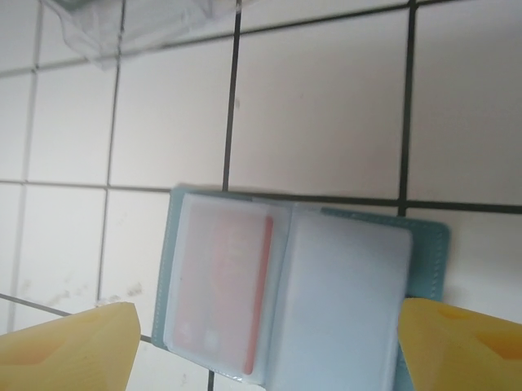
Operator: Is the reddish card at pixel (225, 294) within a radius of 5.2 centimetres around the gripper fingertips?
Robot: No.
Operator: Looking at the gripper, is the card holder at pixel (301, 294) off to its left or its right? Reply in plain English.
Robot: Right.
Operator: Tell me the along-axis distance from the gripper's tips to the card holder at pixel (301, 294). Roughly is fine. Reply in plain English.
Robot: Around 6 centimetres to go.
